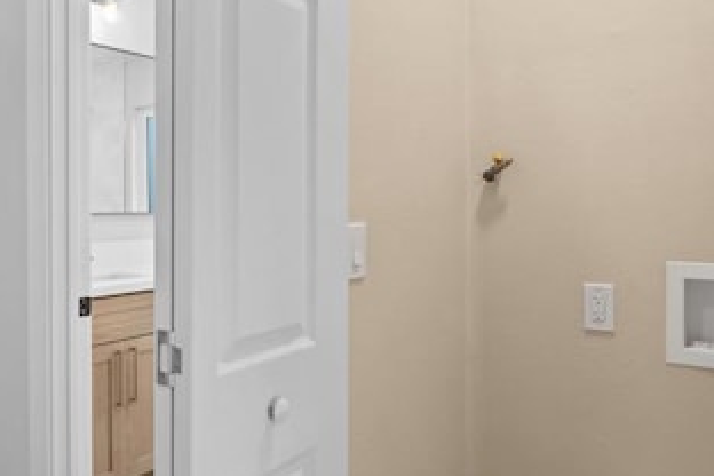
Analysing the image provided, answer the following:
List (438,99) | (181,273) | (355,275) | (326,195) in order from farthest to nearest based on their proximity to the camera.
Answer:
1. (438,99)
2. (355,275)
3. (326,195)
4. (181,273)

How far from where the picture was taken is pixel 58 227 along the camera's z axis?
1963 millimetres

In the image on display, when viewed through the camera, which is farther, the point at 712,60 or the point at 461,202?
the point at 461,202

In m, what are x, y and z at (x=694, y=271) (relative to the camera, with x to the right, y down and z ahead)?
(0.84, 0.08, 1.69)

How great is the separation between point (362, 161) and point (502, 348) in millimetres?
787

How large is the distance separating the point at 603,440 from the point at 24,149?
185 centimetres

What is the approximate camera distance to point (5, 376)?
2.12 m

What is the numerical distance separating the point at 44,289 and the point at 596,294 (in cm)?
156

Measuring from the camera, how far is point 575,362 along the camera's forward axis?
1877 millimetres

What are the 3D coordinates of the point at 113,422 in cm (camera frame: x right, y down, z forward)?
(-96, 72, 271)

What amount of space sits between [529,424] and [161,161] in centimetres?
140

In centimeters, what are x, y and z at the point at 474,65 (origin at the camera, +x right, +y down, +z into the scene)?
(35, -51, 198)

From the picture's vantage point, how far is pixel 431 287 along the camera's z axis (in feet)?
6.00

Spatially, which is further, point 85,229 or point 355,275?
point 85,229

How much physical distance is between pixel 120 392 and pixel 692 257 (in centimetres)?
214

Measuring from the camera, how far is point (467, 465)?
2028 millimetres

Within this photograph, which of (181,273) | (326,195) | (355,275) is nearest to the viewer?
(181,273)

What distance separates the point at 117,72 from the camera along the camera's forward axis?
11.2 ft

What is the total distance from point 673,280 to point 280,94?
1.15 meters

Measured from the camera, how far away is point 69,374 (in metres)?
2.02

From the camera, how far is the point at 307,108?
1208 millimetres

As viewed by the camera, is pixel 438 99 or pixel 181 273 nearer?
pixel 181 273

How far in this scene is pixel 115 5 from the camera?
128 inches
